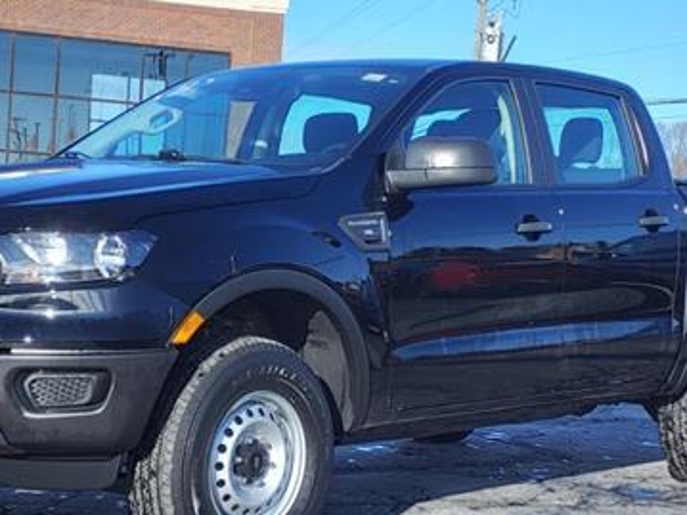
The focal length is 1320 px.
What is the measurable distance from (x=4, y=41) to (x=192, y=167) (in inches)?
1180

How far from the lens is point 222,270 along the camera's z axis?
4.40 meters

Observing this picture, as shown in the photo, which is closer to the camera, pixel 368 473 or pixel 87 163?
pixel 87 163

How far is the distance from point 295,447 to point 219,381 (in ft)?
1.60

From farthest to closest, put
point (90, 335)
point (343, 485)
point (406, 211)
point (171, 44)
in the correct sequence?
point (171, 44), point (343, 485), point (406, 211), point (90, 335)

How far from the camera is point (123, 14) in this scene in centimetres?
3395

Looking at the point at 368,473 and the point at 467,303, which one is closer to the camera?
the point at 467,303

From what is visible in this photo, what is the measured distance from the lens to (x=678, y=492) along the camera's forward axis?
6579 millimetres

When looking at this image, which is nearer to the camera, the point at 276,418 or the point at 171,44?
the point at 276,418

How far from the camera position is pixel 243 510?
4.56 metres

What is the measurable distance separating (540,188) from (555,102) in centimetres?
60

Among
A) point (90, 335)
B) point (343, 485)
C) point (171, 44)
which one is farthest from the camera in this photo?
point (171, 44)

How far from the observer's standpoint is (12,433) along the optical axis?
4080mm

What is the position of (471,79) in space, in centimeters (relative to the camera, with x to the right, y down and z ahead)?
(55, -76, 571)

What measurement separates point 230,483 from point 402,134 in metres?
1.58

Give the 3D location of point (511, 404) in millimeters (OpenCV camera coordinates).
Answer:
(713, 625, 5626)

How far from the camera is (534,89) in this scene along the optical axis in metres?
6.05

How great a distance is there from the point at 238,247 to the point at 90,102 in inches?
1202

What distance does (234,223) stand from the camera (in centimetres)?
449

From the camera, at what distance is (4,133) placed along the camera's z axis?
33603 mm

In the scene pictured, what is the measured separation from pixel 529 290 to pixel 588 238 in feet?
1.65

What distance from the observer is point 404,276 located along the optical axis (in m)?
5.03

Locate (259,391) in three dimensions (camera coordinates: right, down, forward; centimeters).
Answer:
(-29, 46, 455)
